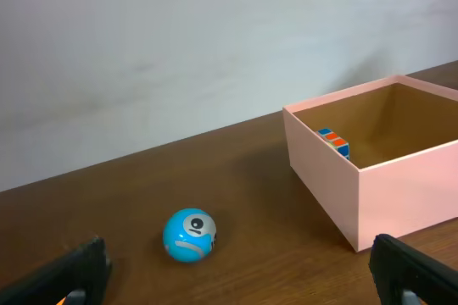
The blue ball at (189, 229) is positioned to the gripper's left.
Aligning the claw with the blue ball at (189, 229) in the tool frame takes 5.5 cm left and 12.5 cm down.
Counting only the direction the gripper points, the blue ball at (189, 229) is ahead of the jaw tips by 15.2 cm.
